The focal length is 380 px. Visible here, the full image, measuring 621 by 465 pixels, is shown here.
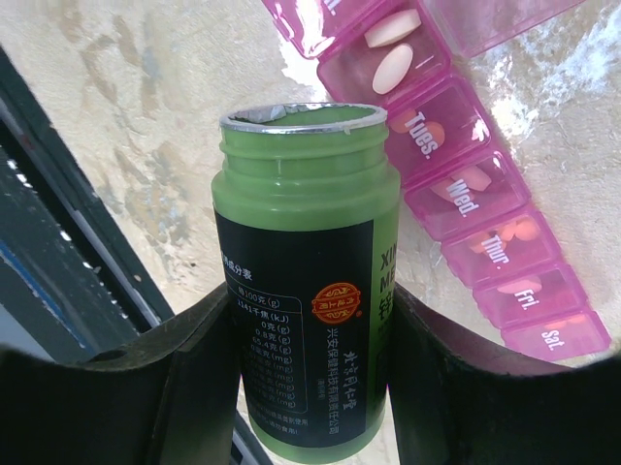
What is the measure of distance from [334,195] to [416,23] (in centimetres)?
7.0

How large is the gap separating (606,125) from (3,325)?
1.417 feet

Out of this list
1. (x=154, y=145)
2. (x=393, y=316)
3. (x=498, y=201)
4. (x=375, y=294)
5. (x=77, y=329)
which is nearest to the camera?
(x=375, y=294)

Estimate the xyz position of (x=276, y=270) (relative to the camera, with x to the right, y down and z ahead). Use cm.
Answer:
(-1.0, 0.8, 8.9)

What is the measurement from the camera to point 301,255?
86mm

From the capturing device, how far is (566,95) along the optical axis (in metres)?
0.135

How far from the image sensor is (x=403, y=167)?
0.471 ft

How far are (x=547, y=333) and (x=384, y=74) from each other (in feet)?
0.442

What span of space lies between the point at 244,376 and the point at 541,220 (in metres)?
0.128

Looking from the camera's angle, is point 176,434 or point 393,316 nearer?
point 176,434

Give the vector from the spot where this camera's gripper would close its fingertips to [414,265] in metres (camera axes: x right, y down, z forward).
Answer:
(0.050, -0.004, 0.044)

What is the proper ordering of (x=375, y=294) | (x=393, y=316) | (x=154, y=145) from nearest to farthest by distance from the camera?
(x=375, y=294) → (x=393, y=316) → (x=154, y=145)

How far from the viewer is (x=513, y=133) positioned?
5.75 inches

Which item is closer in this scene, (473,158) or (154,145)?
(473,158)

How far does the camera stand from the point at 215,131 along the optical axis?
176 millimetres

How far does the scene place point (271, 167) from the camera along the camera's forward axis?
8.1 centimetres

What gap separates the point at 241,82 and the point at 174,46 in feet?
0.103

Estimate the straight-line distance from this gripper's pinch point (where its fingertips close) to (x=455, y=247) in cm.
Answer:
6.0

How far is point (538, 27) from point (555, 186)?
0.062 metres

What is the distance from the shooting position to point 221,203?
0.090 metres

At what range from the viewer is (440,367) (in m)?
0.080

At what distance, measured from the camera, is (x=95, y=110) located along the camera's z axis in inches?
7.29

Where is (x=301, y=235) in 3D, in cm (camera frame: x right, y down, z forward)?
(-0.4, -0.1, 8.4)

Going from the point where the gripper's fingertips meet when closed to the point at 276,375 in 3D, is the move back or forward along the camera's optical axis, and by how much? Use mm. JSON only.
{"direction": "back", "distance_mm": 46}

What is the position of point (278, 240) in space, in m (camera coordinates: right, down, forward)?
(-0.009, 0.000, 0.085)

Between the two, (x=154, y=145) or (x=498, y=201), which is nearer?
(x=498, y=201)

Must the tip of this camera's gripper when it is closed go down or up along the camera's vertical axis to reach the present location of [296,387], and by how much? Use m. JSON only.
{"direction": "down", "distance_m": 0.023}
